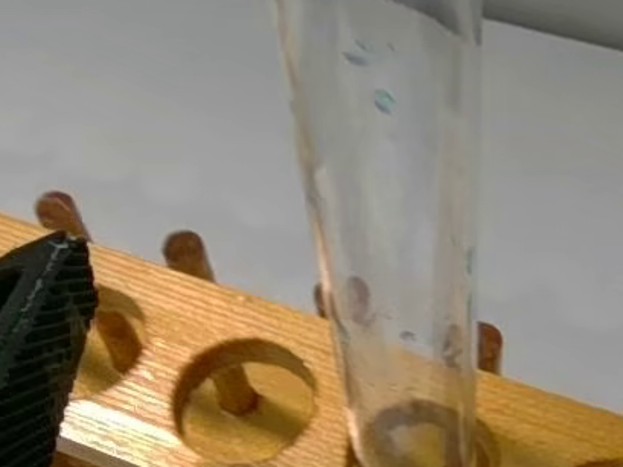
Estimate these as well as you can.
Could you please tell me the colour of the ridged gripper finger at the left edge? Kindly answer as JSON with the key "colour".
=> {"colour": "black"}
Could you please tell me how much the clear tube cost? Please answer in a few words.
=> Sorry, the photo can't tell me that.
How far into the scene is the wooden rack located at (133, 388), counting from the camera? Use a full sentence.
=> The wooden rack located at (133, 388) lies at roughly 15.8 centimeters from the camera.
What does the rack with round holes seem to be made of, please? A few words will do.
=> It seems to be wood.
